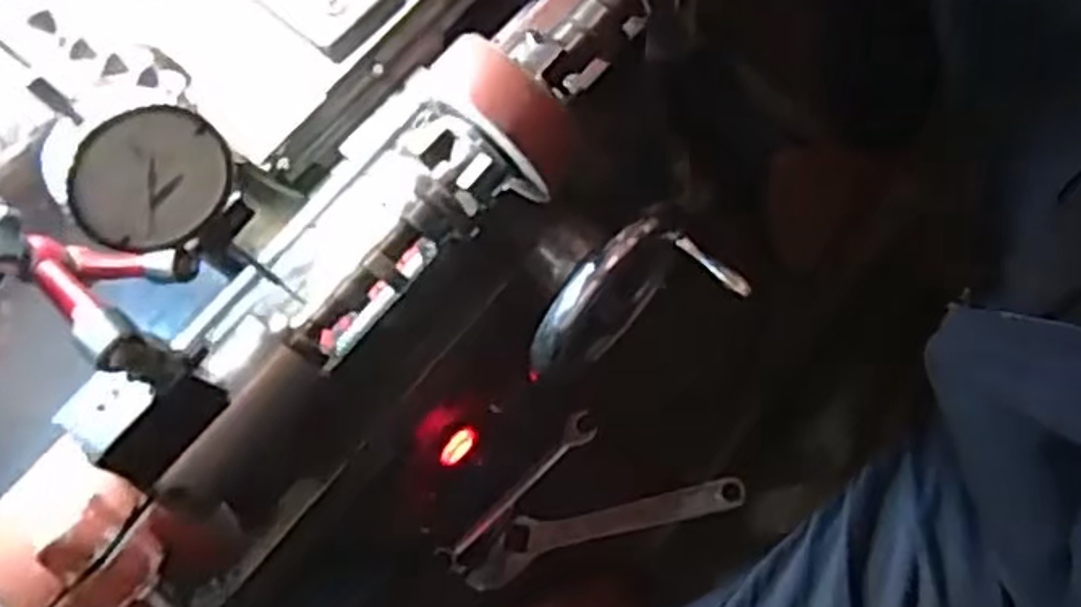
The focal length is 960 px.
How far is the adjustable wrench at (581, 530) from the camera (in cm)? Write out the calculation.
Opposite edges: (454, 569), (731, 476)
Real size across the line of sight ≈ 28.7 cm
Size in the image = √((731 − 454)² + (569 − 476)²) = 292 px
Distance = focal length × real size ÷ size in the image = 960 × 28.7 ÷ 292 = 94.4 cm
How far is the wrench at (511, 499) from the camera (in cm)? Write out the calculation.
Opposite edges: (590, 420), (451, 567)
Real size across the line of sight ≈ 19.9 cm
Size in the image = √((590 − 451)² + (567 − 420)²) = 202 px
Distance = focal length × real size ÷ size in the image = 960 × 19.9 ÷ 202 = 94.6 cm
